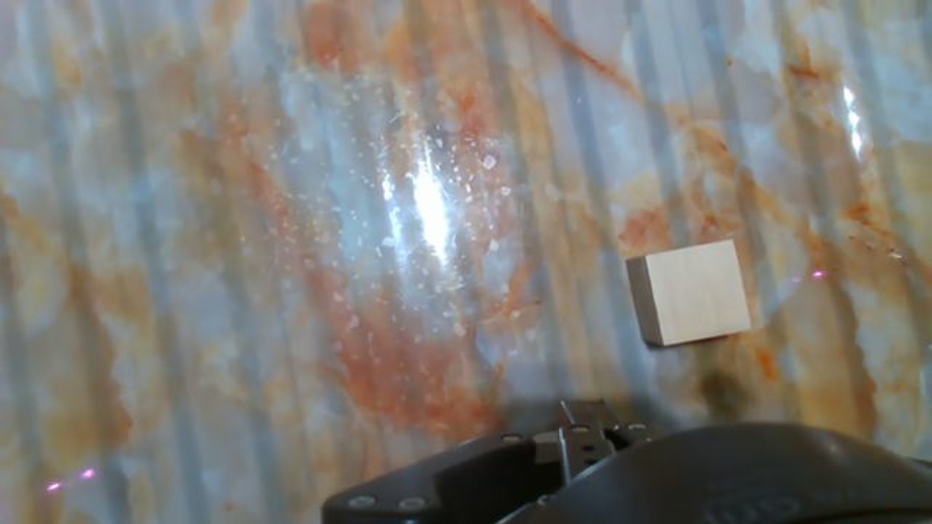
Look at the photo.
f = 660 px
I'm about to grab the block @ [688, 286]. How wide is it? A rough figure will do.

Around 6 cm.

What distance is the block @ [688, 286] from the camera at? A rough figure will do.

Around 36 cm.

